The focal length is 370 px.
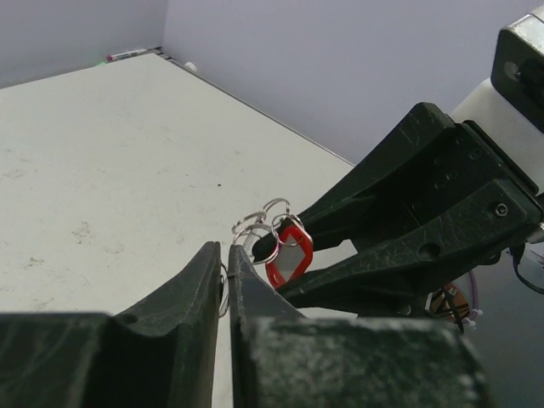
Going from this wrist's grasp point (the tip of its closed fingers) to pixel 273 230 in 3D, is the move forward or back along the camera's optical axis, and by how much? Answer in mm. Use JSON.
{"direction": "forward", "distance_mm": 49}

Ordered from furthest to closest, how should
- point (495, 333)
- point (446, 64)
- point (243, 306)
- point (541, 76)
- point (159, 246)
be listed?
point (446, 64) > point (495, 333) > point (159, 246) > point (541, 76) > point (243, 306)

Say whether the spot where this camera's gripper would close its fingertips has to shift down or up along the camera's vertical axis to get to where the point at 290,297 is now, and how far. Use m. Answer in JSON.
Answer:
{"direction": "down", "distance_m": 0.029}

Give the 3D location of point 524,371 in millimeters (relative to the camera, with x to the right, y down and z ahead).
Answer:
(353, 236, 544)

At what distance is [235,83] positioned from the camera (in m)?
0.934

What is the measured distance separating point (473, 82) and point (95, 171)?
2.233 ft

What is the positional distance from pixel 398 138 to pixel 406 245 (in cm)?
5.6

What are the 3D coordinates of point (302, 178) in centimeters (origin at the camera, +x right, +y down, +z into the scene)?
(5.6, -5.0, 72.0)

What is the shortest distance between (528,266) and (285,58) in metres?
0.656

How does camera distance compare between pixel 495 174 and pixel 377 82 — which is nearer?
pixel 495 174

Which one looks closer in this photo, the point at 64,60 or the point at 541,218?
the point at 541,218

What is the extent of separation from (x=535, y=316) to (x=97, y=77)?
0.927 meters

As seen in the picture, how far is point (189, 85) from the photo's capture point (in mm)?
850

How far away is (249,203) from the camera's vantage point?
609 millimetres

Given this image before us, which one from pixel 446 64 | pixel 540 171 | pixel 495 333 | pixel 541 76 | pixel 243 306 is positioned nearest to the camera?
pixel 243 306

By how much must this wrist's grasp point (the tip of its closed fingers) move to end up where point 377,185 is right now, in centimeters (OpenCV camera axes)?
(7.5, -2.8, 5.5)

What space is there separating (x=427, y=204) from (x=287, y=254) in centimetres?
8.1

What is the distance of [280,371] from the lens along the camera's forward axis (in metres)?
0.036

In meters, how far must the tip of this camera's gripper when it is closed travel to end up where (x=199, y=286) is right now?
0.047

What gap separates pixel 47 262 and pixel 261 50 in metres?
0.669

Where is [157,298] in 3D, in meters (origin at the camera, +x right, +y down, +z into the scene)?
(-0.028, 0.023, 0.087)

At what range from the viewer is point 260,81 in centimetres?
90.0

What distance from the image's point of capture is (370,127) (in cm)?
82.7

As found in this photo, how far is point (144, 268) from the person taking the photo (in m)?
0.448

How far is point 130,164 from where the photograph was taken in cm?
58.0

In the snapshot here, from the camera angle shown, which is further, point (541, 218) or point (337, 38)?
point (337, 38)

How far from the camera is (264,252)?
0.651 feet
